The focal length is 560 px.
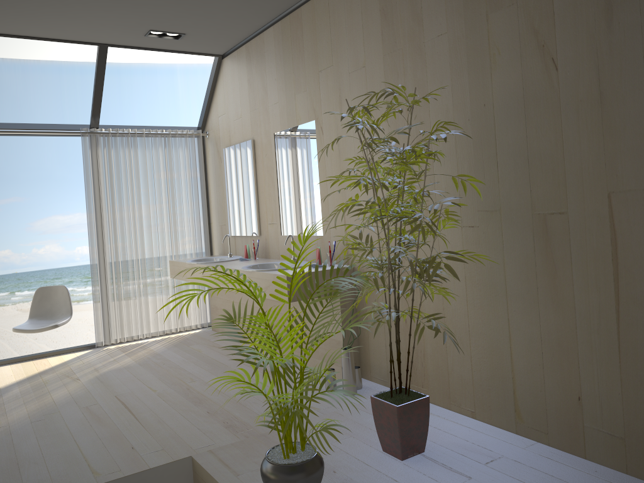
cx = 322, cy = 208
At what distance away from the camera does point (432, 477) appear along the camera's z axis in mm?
2386

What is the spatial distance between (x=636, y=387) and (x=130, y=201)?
4.61 metres

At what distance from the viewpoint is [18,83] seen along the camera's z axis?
1416 centimetres

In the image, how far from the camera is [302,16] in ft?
13.8

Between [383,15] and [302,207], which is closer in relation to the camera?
[383,15]

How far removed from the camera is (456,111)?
297 cm

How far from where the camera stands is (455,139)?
2.99 metres

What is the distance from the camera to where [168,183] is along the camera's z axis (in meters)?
5.71

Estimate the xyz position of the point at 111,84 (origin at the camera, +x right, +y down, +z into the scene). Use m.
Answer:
(-5.70, -3.34, 15.05)

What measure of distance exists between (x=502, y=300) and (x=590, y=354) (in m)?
0.49

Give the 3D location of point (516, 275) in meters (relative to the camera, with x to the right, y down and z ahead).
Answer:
(0.94, 0.33, 2.71)

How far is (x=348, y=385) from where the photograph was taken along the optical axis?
232 cm

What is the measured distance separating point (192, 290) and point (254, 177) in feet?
9.16

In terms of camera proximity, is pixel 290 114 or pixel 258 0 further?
pixel 290 114

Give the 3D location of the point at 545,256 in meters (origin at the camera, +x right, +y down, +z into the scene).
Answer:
(1.03, 0.22, 2.56)

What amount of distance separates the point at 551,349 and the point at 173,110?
1438cm

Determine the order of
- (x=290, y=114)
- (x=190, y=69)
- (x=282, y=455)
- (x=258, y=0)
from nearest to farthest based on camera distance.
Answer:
(x=282, y=455), (x=258, y=0), (x=290, y=114), (x=190, y=69)

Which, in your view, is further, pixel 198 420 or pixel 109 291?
pixel 109 291

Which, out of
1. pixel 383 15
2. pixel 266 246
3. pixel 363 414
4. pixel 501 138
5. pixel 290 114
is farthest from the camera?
pixel 266 246

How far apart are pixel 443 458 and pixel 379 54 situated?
2.31m

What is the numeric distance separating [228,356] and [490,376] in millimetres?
2461

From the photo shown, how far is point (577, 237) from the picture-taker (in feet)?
7.97

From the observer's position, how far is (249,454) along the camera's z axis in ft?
9.01
